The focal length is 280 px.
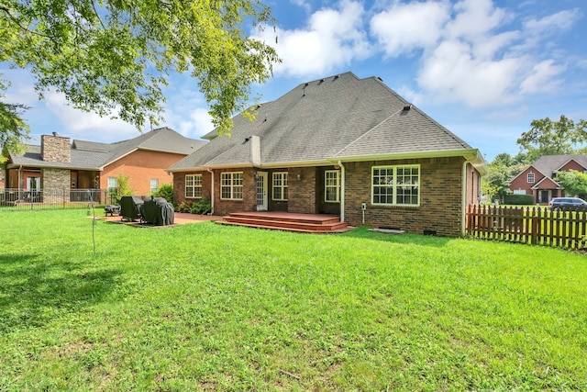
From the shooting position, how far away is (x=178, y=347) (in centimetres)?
314

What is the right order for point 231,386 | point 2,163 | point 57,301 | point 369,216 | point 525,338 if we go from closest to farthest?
point 231,386
point 525,338
point 57,301
point 369,216
point 2,163

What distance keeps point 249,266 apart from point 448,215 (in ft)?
24.9

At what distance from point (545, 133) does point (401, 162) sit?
71744 mm

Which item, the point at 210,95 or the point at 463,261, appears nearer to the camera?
the point at 463,261

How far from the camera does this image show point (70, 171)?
25.4m

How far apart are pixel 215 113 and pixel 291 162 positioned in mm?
5922

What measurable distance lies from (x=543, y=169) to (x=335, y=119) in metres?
46.3

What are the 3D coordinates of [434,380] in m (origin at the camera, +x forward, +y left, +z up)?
(2.61, -1.31, -1.71)

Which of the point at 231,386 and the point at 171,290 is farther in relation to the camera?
the point at 171,290

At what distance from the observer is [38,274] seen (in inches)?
225

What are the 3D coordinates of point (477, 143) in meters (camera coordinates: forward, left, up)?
(10.97, -7.19, 2.04)

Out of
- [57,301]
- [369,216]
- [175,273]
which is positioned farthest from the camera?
[369,216]

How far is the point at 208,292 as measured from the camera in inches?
183

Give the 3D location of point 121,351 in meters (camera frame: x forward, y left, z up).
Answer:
(3.10, 1.90, -1.71)

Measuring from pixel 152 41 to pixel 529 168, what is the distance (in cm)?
5602

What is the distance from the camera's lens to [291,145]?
1488 cm

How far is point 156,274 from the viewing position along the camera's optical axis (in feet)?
18.4

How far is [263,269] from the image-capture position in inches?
228

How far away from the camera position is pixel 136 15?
6.42 m

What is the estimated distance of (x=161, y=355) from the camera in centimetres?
299

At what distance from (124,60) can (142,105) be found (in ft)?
5.27

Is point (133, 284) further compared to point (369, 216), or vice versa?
point (369, 216)
